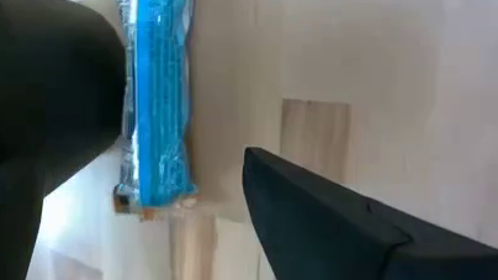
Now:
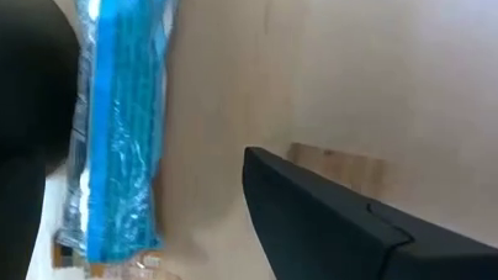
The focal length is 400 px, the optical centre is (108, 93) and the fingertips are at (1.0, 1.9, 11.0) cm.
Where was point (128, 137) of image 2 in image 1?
[163, 104]
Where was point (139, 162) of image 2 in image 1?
[173, 122]
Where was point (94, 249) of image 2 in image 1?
[145, 193]
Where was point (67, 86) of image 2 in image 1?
[117, 75]
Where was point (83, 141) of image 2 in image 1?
[132, 110]
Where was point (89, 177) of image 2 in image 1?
[138, 137]
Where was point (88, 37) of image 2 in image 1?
[130, 36]
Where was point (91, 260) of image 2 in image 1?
[144, 203]
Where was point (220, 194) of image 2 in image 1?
[235, 145]
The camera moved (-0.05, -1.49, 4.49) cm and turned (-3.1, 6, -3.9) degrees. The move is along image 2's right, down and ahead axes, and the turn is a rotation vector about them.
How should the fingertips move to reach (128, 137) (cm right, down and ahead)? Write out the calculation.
In image 1: (163, 104)
Lens distortion: small
With the camera's turn undone = (163, 104) rotated by (3.1, -6, 3.9) degrees = (121, 85)
Shift in y = 85 - 137 = -52 px
Pixels from centre = 85 - 93 = -8 px
Depth = (focal length * move down - pixels from centre * move ahead) / shift = (400 * (-1.49) - (-8) * 4.49) / (-52) = (-596 - (-35.92)) / (-52) = -560.08 / (-52) = 10.8 cm
Right of the camera = (x - centre x) * depth / focal length = (128 - 108) * 10.8 / 400 = 0.5 cm
Down from the camera = (y - centre y) * depth / focal length = (137 - 93) * 10.8 / 400 = 1.2 cm
Offset = (right, down, depth) - fingertips = (0.5, 1.2, 10.8) - (1.0, 1.9, 11.0) = (-0.5, -0.7, -0.2) cm
Between the fingers? yes
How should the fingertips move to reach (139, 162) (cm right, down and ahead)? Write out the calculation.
In image 1: (173, 122)
Lens distortion: small
With the camera's turn undone = (173, 122) rotated by (3.1, -6, 3.9) degrees = (129, 103)
Shift in y = 103 - 162 = -59 px
Pixels from centre = 103 - 93 = 10 px
Depth = (focal length * move down - pixels from centre * move ahead) / shift = (400 * (-1.49) - 10 * 4.49) / (-59) = (-596 - 44.9) / (-59) = -640.9 / (-59) = 10.9 cm
Right of the camera = (x - centre x) * depth / focal length = (139 - 108) * 10.9 / 400 = 0.8 cm
Down from the camera = (y - centre y) * depth / focal length = (162 - 93) * 10.9 / 400 = 1.9 cm
Offset = (right, down, depth) - fingertips = (0.8, 1.9, 10.9) - (1.0, 1.9, 11.0) = (-0.2, 0.0, -0.1) cm
Between the fingers? yes
